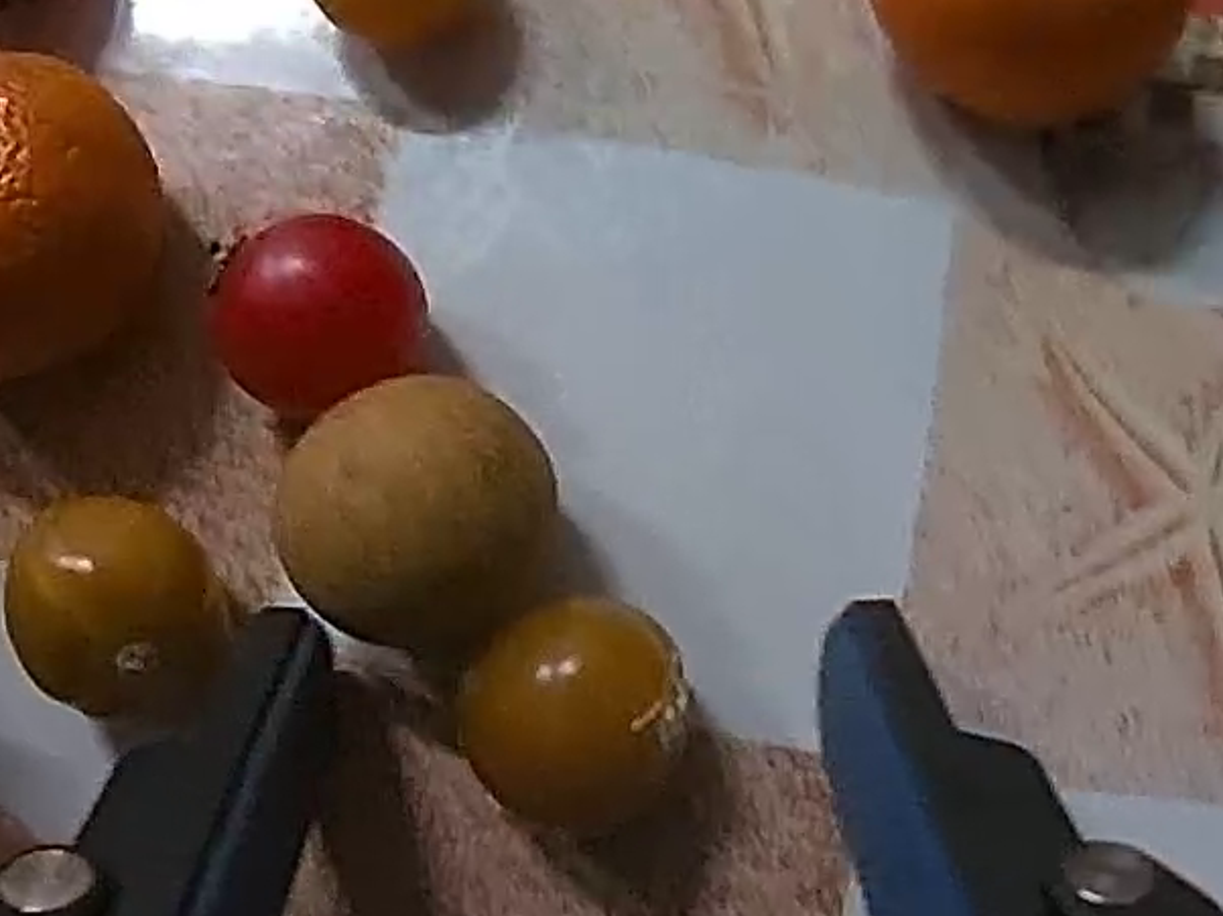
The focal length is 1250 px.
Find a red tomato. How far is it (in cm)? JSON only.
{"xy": [319, 311], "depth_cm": 12.1}
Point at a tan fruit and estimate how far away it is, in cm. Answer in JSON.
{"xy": [415, 510], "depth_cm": 10.9}
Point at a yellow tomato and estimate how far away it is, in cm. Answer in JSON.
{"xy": [573, 713], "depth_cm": 10.7}
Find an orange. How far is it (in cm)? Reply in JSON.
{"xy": [5, 216], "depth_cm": 11.5}
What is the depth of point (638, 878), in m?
0.119
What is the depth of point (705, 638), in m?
0.127
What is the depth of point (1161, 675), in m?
0.122
